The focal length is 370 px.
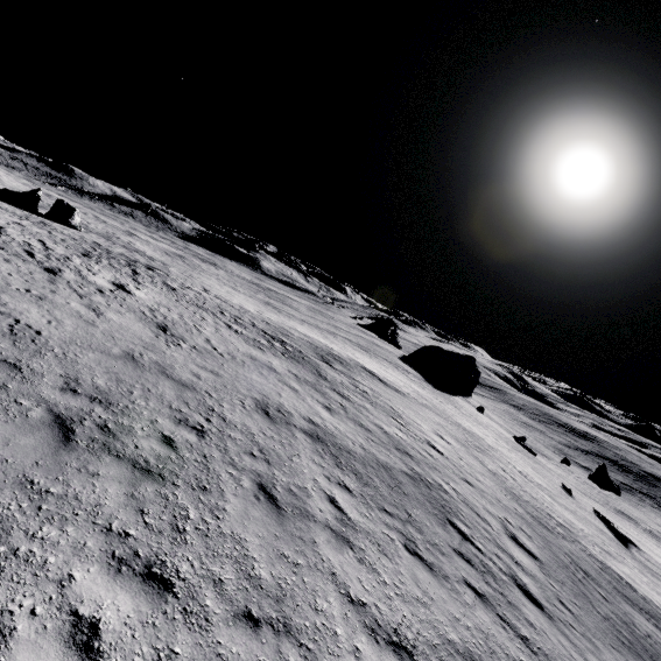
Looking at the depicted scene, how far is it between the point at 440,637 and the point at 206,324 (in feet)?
51.2

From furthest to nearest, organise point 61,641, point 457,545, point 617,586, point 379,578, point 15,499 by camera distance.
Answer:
point 617,586 → point 457,545 → point 379,578 → point 15,499 → point 61,641

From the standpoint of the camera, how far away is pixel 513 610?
924 cm

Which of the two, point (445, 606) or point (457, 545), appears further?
point (457, 545)

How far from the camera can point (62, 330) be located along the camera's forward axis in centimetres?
1031

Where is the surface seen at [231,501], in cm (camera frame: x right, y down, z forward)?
(-191, 332, 717)

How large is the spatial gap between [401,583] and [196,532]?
446 cm

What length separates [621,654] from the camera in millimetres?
10525

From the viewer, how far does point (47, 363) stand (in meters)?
8.48

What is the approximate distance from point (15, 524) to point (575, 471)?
73613 millimetres

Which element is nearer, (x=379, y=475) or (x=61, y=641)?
(x=61, y=641)

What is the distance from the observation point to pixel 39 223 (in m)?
26.6

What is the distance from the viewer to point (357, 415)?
16649 millimetres

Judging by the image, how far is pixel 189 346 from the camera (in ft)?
47.0

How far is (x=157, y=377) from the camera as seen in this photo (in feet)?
34.2

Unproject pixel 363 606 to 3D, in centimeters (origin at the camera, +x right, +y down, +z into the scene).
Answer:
(57, 482, 646)

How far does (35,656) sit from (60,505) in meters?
2.07

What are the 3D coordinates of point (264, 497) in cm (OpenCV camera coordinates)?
(-140, 351, 780)

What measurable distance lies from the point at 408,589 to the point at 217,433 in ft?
17.9

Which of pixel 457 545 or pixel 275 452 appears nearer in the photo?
pixel 275 452

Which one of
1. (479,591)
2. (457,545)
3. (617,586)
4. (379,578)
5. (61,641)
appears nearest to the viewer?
(61,641)

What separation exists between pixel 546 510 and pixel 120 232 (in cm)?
6371

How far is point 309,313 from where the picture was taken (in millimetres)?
69640
